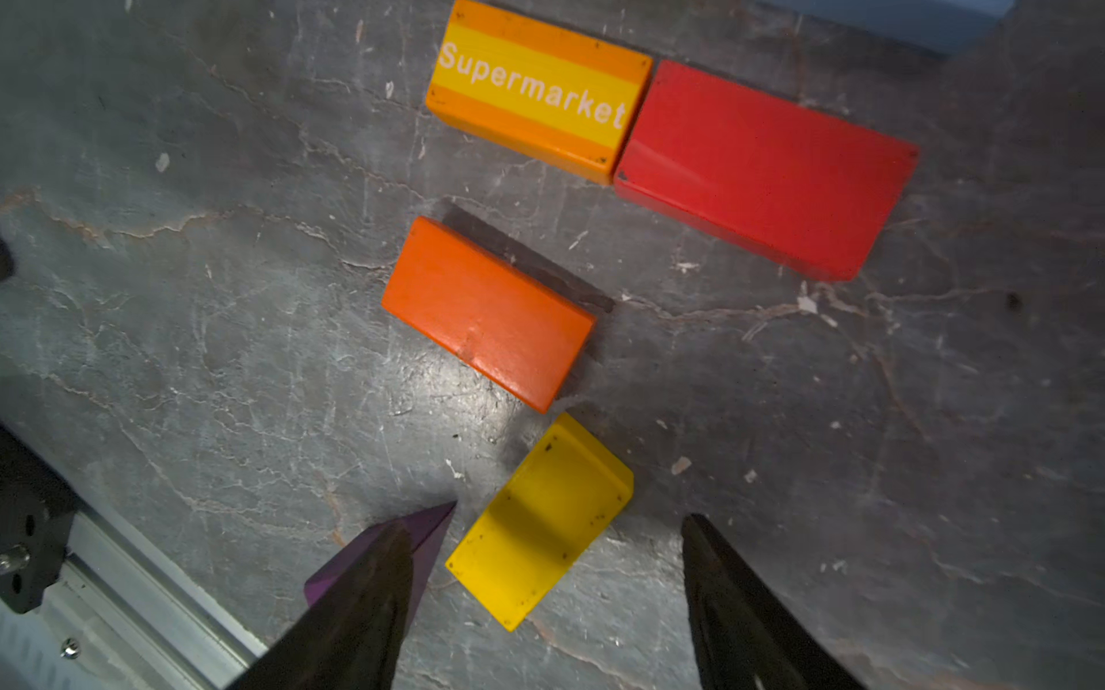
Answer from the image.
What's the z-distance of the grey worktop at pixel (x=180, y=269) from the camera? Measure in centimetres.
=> 15.6 cm.
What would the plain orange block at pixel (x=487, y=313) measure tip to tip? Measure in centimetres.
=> 5.9 cm.
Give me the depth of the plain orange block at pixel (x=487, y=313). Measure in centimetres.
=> 11.0 cm.
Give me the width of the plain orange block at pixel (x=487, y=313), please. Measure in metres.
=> 0.029 m.
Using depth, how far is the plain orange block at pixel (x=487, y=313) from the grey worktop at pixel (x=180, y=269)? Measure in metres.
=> 0.140 m.
